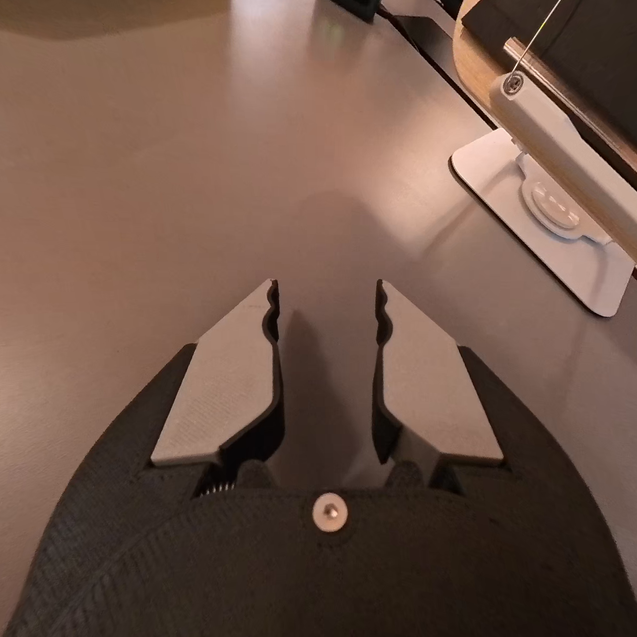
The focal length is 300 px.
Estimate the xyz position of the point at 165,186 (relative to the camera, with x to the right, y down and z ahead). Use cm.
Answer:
(-9.6, -8.3, 18.8)

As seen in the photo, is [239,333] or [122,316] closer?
[239,333]

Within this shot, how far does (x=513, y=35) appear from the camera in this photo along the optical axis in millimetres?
193

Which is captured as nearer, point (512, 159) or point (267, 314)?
point (267, 314)

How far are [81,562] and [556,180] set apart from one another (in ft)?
0.986

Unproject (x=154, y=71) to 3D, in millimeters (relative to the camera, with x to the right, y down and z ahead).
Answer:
(-123, -187, 222)

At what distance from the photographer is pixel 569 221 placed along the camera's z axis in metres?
0.302

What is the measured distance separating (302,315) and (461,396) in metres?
0.119

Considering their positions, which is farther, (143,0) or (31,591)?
(143,0)

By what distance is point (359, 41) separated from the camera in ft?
1.112

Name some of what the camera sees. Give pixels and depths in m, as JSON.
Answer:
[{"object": "white stand", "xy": [540, 221], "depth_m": 0.295}, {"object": "bare grey table", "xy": [167, 148], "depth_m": 0.199}]

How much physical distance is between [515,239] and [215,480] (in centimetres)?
32.6

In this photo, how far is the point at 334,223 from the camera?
0.219 metres

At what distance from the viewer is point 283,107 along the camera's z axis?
9.90 inches

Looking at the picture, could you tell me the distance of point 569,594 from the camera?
41 mm

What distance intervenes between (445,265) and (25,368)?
262 mm

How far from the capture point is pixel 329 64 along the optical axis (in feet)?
0.985

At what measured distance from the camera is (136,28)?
23.4cm
